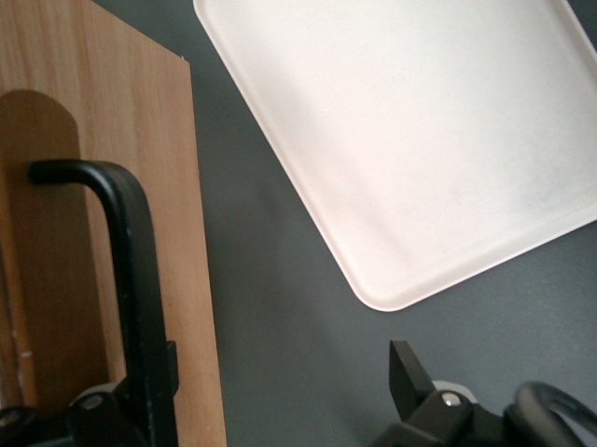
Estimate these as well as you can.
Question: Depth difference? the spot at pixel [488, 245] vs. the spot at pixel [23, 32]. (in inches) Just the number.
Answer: 8.3

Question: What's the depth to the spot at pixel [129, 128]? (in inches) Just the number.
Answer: 6.5

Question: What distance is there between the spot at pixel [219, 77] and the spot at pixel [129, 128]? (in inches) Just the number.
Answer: 9.1

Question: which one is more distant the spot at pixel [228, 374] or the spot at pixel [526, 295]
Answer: spot at pixel [228, 374]

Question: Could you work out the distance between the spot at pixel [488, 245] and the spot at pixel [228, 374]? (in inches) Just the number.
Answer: 12.3

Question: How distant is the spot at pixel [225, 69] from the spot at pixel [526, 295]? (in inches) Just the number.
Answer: 14.4

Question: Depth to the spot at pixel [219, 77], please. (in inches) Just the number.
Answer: 14.5

